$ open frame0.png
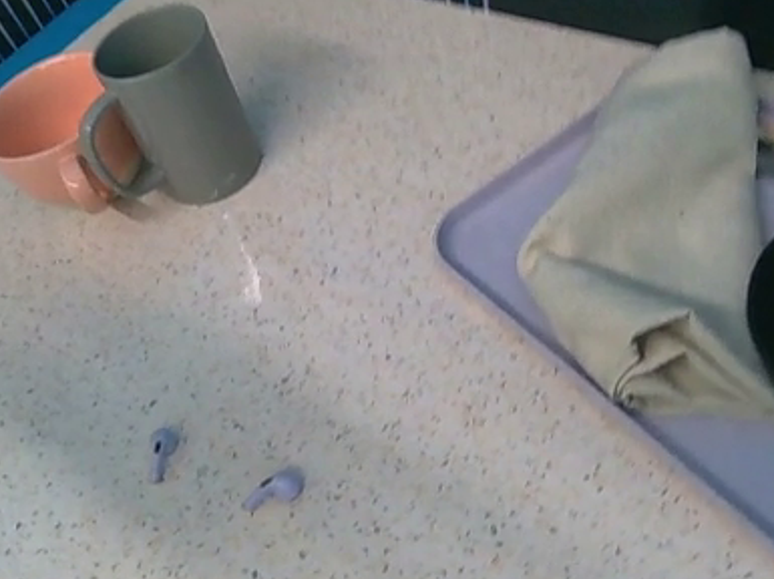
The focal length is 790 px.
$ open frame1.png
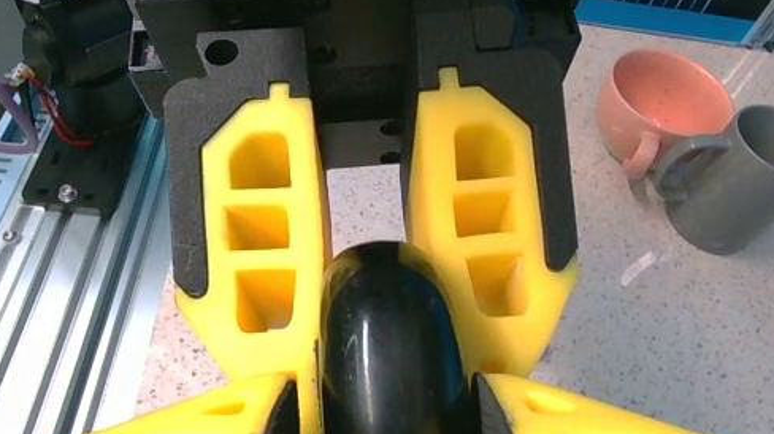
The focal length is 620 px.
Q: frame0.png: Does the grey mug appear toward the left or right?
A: Left
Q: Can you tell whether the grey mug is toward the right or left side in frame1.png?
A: Right
